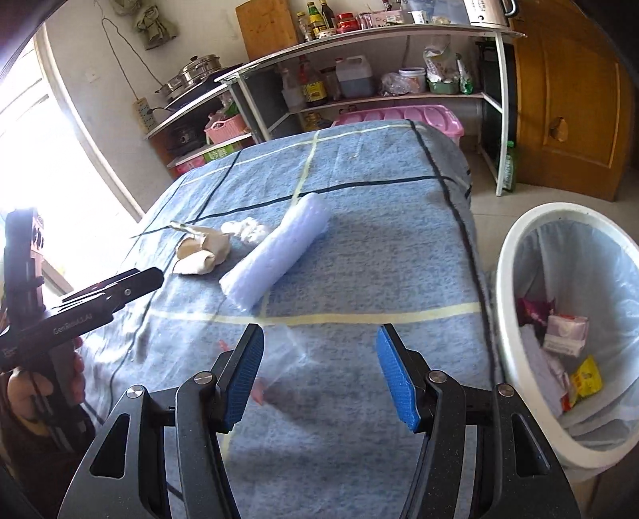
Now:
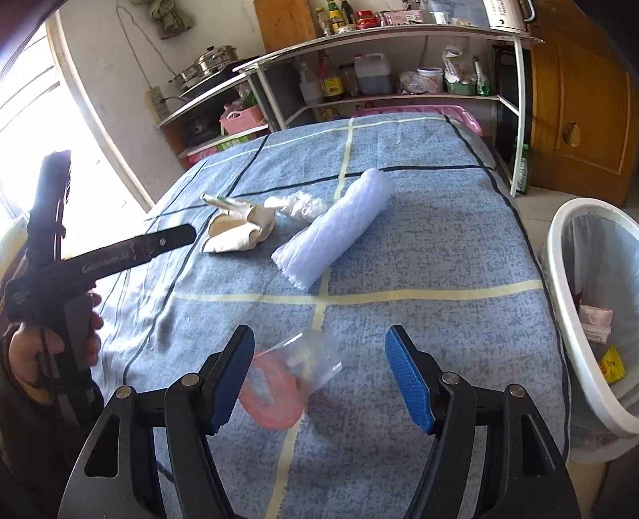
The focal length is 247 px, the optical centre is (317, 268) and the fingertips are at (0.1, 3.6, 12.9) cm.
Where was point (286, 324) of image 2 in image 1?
[231, 341]
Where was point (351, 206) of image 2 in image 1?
[285, 234]
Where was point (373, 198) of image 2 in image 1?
[308, 224]
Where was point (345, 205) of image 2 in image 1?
[280, 233]
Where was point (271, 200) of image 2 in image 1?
[227, 225]
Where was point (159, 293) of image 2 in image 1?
[139, 310]
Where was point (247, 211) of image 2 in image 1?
[202, 240]
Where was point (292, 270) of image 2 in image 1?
[231, 295]
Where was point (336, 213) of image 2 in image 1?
[270, 242]
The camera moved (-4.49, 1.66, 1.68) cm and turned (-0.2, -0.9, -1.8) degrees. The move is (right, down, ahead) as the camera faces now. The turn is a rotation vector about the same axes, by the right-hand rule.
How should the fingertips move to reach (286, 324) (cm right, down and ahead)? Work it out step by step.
In image 1: (231, 341)
Lens distortion: too large to triangulate
Depth by eye ≈ 16.0 cm
Right of the camera = (x - centre x) * depth / focal length = (286 - 317) * 16.0 / 247 = -2.0 cm
Down from the camera = (y - centre y) * depth / focal length = (324 - 268) * 16.0 / 247 = 3.6 cm
From the fingertips = (right, down, depth) - fingertips = (-2.0, 3.6, 16.0) - (0.1, 3.6, 12.9) = (-2.1, 0.0, 3.1) cm
If I closed now, would that point be between the fingertips? no
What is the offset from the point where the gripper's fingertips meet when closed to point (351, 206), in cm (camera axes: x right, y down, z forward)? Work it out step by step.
In image 1: (285, 234)
Lens distortion: small
Without the rotation = (285, 234) rotated by (0.2, 0.9, 1.8) degrees = (290, 232)
Shift in x = 290 - 351 = -61 px
Pixels from centre = 290 - 317 = -27 px
Depth = (focal length * move right - pixels from centre * move ahead) / shift = (247 * (-4.49) - (-27) * 1.68) / (-61) = (-1109.03 - (-45.36)) / (-61) = -1063.67 / (-61) = 17.4 cm
Right of the camera ≈ 2.5 cm
Down from the camera ≈ -4.6 cm
From the fingertips = (right, down, depth) - fingertips = (2.5, -4.6, 17.4) - (0.1, 3.6, 12.9) = (2.4, -8.2, 4.5) cm
If I closed now, would that point be between the fingertips? no
